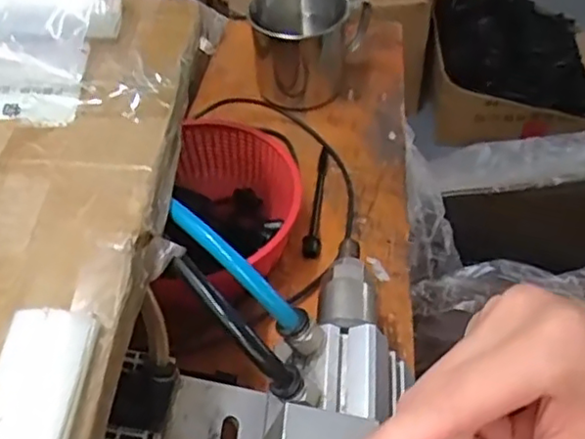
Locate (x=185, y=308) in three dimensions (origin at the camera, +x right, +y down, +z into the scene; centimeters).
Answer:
(-6.2, 5.2, 38.0)

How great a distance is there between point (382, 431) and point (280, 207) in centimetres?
26.5

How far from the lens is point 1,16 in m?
0.305

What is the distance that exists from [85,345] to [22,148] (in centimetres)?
10.9

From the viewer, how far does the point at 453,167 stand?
1.013m

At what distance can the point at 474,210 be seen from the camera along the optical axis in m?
0.933

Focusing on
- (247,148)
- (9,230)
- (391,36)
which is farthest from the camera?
(391,36)

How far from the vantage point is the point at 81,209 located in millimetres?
257

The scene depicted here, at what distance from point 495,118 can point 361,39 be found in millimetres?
1039

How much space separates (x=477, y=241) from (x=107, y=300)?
846 millimetres

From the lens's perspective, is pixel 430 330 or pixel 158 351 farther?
pixel 430 330

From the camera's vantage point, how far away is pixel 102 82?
12.05 inches

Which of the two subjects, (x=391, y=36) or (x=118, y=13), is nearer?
(x=118, y=13)

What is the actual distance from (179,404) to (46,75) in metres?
0.159

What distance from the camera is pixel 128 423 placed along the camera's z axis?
0.266 m

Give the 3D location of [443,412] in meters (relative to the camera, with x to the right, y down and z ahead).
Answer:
(0.043, 0.054, 0.181)

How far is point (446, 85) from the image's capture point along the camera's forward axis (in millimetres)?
1452

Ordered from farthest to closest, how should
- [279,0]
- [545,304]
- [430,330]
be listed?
[430,330], [279,0], [545,304]

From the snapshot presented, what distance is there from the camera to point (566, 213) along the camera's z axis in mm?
935

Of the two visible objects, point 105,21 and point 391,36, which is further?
point 391,36

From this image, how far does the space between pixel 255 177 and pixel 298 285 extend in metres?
0.093

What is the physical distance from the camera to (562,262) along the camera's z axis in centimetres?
103.8

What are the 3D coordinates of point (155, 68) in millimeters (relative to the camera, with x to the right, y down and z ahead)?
(-64, -69, 314)
